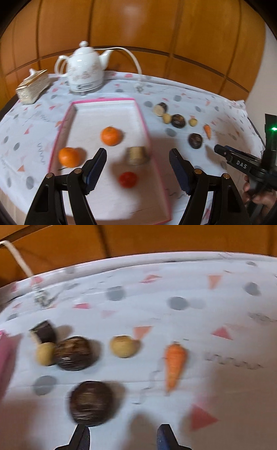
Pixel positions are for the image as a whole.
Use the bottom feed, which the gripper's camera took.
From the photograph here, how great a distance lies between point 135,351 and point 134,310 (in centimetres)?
8.9

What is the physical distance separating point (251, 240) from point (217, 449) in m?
0.460

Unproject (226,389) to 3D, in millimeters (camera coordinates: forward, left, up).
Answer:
(183, -87, -48)

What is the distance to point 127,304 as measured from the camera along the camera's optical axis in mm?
318

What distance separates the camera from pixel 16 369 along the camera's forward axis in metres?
0.238

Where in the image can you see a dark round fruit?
[90,403]

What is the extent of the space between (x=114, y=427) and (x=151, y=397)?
4.5cm

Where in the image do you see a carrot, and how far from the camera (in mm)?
(175, 365), 200 mm

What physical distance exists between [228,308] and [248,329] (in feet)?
0.173

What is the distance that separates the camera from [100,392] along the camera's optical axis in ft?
0.554

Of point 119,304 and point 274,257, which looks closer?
point 119,304

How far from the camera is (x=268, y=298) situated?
298 mm

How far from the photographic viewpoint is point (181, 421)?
0.532 feet

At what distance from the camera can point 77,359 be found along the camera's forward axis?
21.4cm

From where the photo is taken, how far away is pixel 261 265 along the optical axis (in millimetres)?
396

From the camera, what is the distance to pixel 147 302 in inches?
12.42

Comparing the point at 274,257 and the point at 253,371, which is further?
the point at 274,257

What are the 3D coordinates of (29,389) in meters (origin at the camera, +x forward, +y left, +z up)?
(0.207, 0.126, -0.056)

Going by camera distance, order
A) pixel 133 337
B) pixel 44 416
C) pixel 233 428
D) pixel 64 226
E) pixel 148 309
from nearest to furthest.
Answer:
pixel 233 428, pixel 44 416, pixel 133 337, pixel 148 309, pixel 64 226
